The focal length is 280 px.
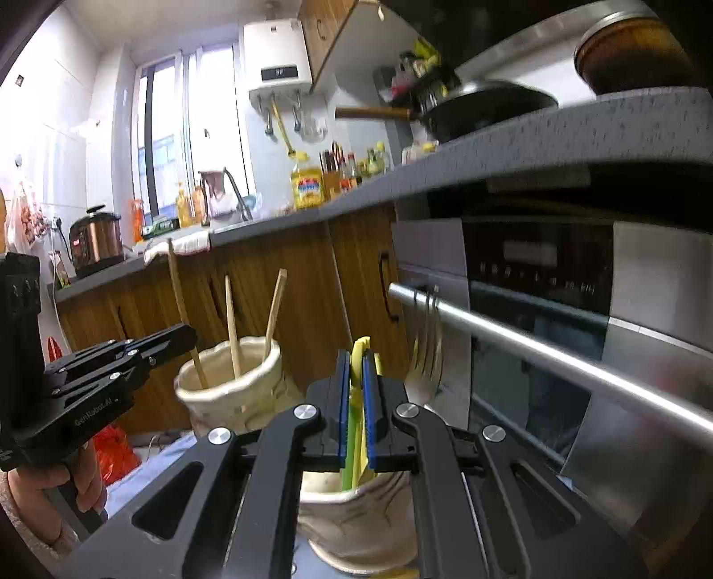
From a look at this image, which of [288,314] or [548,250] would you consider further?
[288,314]

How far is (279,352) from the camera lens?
17.3 cm

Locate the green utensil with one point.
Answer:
[349,439]

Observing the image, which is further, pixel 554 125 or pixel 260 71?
pixel 260 71

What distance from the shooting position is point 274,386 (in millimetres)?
158

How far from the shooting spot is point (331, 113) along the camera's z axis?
4.154ft

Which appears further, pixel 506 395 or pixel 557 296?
pixel 506 395

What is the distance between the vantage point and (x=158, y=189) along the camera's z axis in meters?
1.229

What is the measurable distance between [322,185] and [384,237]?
84.1cm

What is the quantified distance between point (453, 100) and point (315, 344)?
2.872 ft

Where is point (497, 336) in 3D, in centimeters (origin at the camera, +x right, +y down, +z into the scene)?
(13.5, 4.2, 23.2)

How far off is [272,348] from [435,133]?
0.592 m

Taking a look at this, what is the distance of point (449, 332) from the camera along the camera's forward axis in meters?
0.391

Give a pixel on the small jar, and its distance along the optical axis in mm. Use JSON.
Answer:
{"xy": [357, 520], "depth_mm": 99}

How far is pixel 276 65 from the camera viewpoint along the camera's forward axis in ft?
3.418

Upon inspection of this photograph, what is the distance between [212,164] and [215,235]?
2.801 ft

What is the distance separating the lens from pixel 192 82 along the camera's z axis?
1131 millimetres

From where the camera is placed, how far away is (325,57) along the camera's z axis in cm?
92.2

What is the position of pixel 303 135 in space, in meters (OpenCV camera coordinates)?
(-0.273, -0.857, 1.310)
